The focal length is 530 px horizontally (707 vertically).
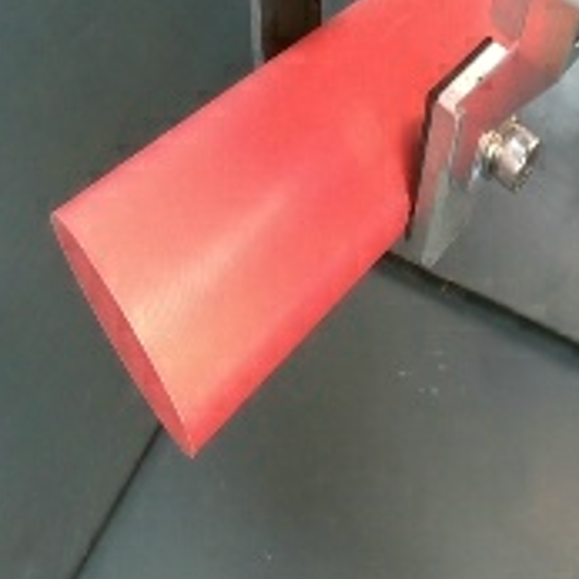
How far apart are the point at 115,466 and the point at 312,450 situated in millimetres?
104

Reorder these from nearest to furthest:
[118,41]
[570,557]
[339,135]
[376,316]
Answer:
[339,135] < [570,557] < [118,41] < [376,316]

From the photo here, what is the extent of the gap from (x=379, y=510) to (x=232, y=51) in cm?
23.0

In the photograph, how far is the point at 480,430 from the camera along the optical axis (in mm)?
292

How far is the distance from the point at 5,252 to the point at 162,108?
0.342 feet

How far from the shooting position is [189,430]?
11.4 cm

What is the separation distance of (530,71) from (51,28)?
0.799ft

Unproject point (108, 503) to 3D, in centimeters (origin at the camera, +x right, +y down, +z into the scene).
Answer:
(-9.2, 8.2, 27.6)

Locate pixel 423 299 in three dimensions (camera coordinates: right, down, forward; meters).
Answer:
(0.086, 0.005, 0.332)

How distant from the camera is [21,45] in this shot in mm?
259

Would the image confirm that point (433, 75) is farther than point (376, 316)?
No

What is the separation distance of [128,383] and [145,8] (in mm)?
160

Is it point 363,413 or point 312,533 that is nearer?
point 312,533

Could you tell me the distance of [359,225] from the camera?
0.13m

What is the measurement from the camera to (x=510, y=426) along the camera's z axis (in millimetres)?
292

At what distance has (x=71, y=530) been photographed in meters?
0.26

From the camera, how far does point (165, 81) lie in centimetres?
30.8

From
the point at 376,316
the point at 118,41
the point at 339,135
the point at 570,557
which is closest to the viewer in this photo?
the point at 339,135

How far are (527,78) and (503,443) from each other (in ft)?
0.70

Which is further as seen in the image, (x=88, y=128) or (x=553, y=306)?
(x=553, y=306)

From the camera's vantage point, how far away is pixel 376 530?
0.27m

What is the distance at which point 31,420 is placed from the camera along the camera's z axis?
25.5 cm

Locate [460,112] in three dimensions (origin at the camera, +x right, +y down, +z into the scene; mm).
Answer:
(37, -29, 111)
